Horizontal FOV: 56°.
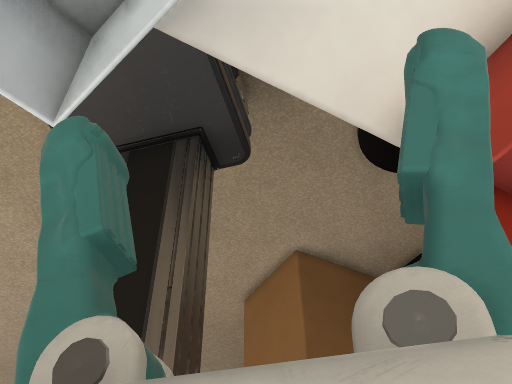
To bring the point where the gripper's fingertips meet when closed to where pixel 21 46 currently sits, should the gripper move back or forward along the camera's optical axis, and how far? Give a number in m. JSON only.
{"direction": "forward", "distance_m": 0.183}

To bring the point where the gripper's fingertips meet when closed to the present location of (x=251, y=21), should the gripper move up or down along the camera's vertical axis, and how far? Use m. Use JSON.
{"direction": "up", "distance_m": 0.107}

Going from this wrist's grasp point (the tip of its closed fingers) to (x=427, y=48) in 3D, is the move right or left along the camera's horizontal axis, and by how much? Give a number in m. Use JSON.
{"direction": "right", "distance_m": 0.036}

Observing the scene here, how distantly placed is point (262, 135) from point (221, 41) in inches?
39.94

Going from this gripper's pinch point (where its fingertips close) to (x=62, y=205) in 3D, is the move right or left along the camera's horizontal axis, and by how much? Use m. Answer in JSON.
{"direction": "left", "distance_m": 0.041}

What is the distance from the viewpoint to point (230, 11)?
357mm

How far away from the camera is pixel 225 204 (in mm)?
1592

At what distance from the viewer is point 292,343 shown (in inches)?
61.55

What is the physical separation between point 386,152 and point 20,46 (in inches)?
48.24

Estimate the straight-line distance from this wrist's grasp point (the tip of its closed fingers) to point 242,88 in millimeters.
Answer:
1118

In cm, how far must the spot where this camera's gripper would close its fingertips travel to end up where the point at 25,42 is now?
25.0

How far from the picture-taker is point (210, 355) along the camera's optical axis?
2367 mm

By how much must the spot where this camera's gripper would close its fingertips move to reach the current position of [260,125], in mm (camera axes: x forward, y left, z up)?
(1239, -13, 167)

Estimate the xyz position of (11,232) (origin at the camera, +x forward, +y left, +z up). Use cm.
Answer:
(168.0, 85.1, -14.1)

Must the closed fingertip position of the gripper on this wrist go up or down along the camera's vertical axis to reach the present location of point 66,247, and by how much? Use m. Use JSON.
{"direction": "down", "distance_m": 0.031}

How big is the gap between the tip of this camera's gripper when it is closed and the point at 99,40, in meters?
0.25

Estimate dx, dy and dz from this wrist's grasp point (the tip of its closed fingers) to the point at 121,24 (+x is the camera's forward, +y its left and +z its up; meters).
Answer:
(0.180, 0.083, 0.084)

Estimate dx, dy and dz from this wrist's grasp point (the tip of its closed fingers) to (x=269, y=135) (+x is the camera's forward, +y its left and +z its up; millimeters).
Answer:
(1265, -39, 142)

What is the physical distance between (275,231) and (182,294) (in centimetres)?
94.0

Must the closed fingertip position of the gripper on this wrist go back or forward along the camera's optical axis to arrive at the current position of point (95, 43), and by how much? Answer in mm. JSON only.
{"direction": "forward", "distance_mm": 217}
